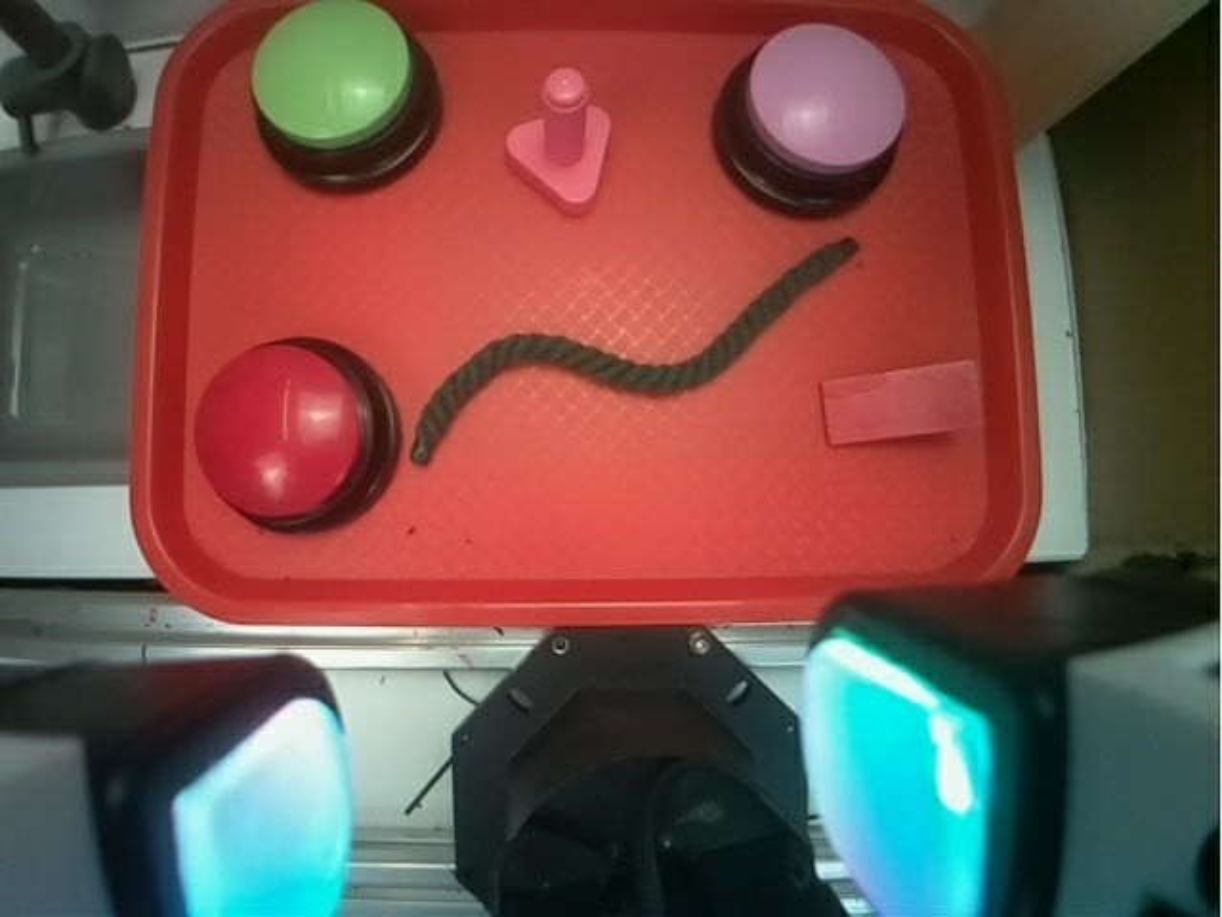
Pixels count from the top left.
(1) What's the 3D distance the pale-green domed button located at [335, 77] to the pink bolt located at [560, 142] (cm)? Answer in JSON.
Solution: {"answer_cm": 9.9}
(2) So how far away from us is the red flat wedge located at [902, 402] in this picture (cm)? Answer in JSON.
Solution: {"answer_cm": 28.1}
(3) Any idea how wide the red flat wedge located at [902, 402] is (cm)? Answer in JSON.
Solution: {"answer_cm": 3.0}
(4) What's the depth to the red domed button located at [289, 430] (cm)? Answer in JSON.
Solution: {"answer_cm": 24.3}
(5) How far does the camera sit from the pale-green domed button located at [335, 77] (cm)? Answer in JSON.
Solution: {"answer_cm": 25.6}
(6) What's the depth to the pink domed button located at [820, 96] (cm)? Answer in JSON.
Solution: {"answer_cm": 26.4}
